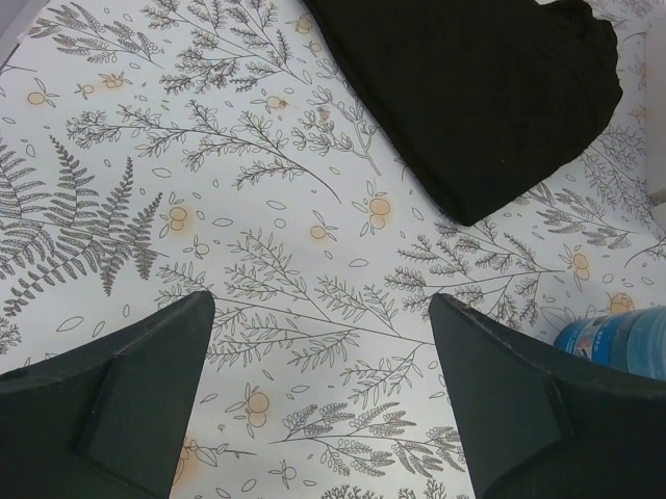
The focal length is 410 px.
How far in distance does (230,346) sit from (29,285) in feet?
0.341

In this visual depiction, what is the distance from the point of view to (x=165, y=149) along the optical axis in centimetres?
23.4

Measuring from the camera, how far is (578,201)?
10.98 inches

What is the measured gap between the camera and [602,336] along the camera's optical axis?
21.0 centimetres

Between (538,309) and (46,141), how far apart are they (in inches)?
11.89

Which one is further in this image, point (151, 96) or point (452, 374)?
point (151, 96)

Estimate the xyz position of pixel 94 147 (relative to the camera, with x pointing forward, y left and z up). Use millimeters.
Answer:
(227, 130, 60)

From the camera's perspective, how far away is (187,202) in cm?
22.8

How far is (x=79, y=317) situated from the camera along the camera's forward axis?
0.201 metres

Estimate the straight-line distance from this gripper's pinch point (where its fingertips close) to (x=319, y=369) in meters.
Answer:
0.078

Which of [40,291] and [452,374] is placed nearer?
[452,374]

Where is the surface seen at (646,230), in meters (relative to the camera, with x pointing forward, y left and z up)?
(0.282, -0.226, 0.016)

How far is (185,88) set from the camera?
24.8cm

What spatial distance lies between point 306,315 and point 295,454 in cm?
6.9

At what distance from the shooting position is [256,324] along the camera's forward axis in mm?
215

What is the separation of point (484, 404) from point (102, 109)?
247 millimetres

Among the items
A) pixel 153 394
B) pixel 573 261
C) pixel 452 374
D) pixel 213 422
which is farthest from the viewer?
pixel 573 261

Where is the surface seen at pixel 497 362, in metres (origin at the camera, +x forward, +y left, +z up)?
(0.094, -0.040, -0.025)

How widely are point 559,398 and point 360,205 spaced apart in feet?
0.611

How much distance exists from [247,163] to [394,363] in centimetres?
14.2

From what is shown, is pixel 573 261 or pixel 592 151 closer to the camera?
pixel 573 261

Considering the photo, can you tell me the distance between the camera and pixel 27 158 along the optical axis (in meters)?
0.218

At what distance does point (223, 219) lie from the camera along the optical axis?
0.229 metres

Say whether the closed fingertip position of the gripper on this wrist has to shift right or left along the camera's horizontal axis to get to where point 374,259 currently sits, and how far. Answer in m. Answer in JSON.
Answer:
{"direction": "right", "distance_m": 0.030}

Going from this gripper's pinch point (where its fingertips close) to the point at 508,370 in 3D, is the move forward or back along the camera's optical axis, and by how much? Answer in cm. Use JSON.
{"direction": "back", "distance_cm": 6.0}

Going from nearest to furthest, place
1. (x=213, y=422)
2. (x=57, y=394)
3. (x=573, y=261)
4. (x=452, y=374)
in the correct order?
(x=57, y=394) → (x=452, y=374) → (x=213, y=422) → (x=573, y=261)

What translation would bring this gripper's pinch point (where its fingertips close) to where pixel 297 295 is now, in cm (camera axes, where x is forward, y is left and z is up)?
(7.5, 1.4, -0.5)
